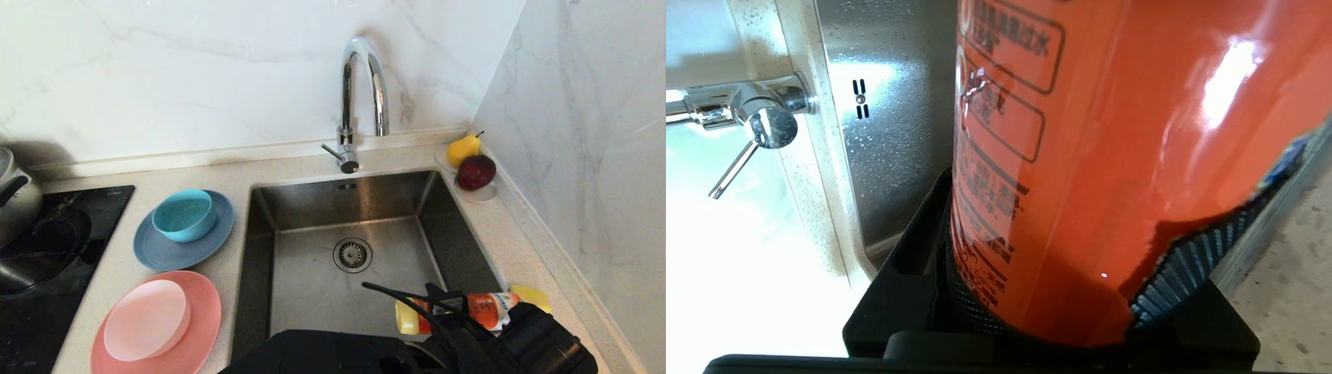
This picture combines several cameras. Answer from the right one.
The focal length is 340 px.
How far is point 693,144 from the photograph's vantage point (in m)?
0.392

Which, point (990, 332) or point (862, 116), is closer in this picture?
point (990, 332)

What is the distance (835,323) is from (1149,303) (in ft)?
2.492

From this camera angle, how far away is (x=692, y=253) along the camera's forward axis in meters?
0.448

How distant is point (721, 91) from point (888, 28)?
0.613 feet

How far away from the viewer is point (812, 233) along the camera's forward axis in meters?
0.553

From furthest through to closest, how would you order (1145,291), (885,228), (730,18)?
1. (885,228)
2. (730,18)
3. (1145,291)

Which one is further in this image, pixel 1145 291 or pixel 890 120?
pixel 890 120

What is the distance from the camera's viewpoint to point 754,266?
51.3cm

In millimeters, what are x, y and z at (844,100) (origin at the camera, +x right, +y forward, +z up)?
(-174, 375, 103)

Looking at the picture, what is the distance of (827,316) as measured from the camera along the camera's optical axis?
0.664 meters

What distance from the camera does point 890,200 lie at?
47.8 cm

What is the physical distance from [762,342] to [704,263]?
213 millimetres

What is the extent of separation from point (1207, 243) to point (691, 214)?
566 millimetres

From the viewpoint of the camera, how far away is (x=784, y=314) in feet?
1.946

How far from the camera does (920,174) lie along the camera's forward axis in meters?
0.491

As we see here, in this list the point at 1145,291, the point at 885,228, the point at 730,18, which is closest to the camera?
the point at 1145,291

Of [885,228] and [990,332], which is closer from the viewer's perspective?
[990,332]

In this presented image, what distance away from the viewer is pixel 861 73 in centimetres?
37.1

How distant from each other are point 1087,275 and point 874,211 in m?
0.457

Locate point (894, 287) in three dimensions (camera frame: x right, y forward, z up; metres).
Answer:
(-0.023, 0.075, -0.021)

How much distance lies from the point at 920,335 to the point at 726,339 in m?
0.674

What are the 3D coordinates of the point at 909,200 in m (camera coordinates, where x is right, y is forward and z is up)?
(-0.134, 0.502, -0.012)
